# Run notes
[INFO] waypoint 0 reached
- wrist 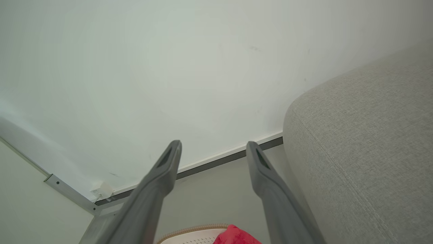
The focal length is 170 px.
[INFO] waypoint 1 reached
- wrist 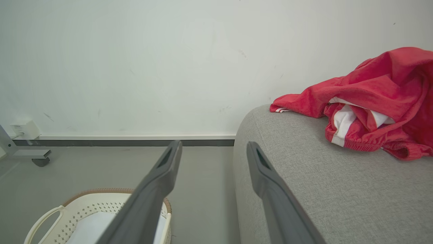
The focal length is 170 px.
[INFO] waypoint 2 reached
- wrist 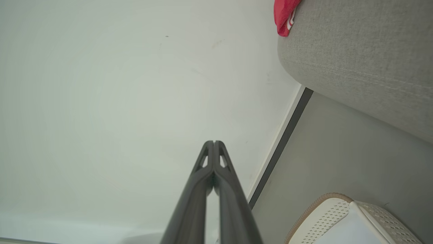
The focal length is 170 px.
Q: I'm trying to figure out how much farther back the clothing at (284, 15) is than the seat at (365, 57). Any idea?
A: Around 11.1 centimeters.
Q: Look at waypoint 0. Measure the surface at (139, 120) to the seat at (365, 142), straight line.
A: Around 73.5 centimeters.
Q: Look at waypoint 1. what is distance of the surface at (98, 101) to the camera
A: Around 72.1 centimeters.
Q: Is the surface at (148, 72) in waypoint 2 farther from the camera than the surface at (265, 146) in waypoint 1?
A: Yes.
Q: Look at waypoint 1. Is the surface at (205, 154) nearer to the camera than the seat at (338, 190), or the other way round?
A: The seat at (338, 190).
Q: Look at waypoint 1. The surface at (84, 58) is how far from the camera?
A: Around 62.2 centimeters.
